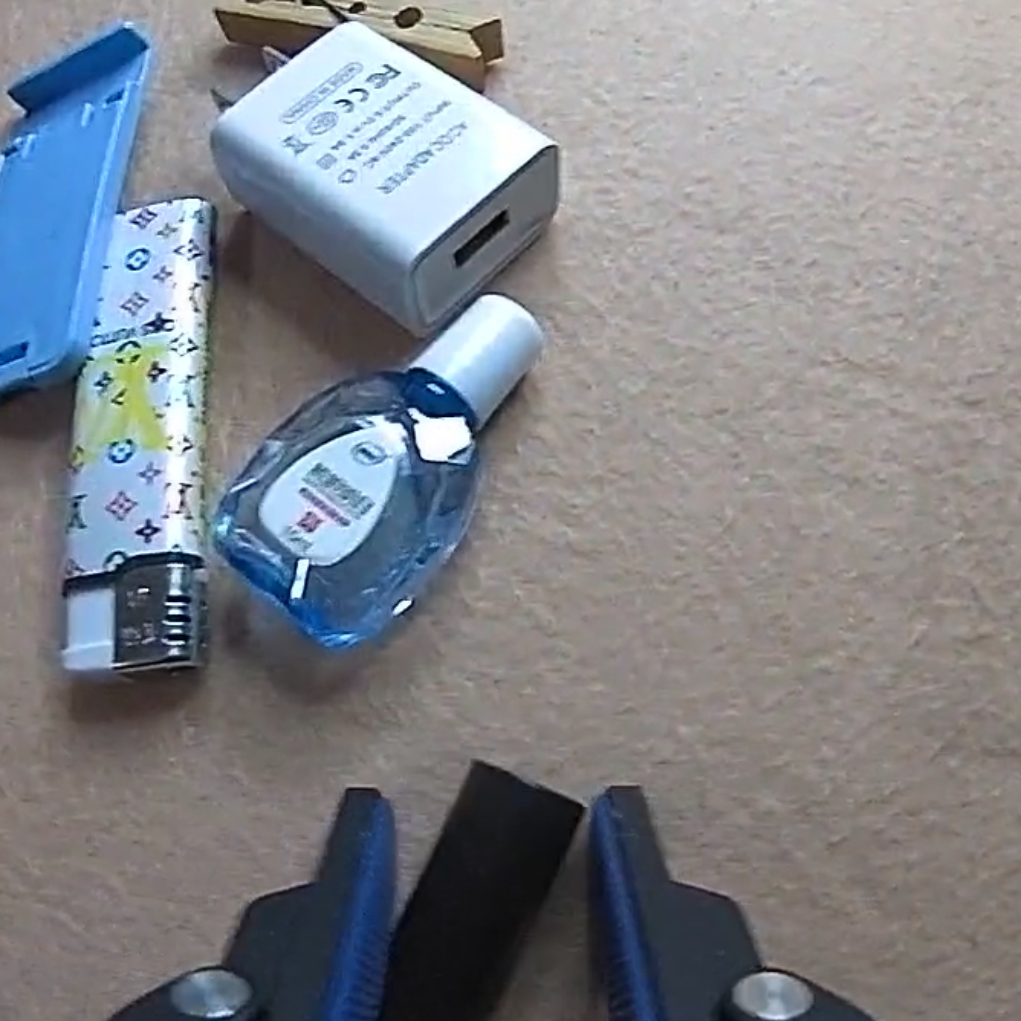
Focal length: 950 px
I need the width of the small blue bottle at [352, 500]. 27 millimetres.
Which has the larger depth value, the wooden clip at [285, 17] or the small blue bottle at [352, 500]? The wooden clip.
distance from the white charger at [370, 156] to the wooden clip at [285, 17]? 55 millimetres.
